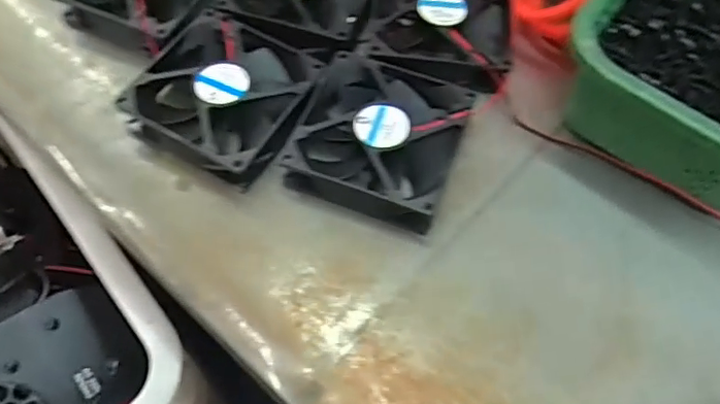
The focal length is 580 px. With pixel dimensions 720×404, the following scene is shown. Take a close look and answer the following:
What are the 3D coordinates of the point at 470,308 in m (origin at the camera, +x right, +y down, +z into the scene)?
(0.059, 0.057, 0.312)

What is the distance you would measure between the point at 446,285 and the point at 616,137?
0.142 metres

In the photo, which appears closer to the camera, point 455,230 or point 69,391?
point 455,230

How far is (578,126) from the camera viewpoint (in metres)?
0.371

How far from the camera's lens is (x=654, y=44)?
13.99 inches

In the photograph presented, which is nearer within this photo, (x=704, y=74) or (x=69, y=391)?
(x=704, y=74)

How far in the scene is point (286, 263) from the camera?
320mm

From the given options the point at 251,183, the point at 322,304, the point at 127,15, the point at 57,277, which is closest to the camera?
the point at 322,304

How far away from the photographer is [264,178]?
1.140 feet

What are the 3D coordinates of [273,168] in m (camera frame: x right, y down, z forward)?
(-0.052, -0.020, 0.350)

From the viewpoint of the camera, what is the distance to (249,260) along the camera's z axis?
320 mm

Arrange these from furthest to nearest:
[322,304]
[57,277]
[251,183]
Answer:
[57,277] → [251,183] → [322,304]

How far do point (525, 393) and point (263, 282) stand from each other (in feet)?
0.476

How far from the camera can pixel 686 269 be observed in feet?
1.079

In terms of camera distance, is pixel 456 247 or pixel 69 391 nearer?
pixel 456 247

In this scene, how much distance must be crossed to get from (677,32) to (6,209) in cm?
56.5

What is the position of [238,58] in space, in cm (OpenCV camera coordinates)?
(-7.6, -9.0, 36.4)

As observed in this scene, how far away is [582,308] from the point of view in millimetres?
317

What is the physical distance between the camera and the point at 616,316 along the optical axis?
1.031 ft

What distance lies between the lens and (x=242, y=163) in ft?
1.062

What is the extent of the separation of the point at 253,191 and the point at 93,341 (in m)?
0.226

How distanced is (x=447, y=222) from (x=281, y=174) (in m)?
0.102

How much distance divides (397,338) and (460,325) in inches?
1.35
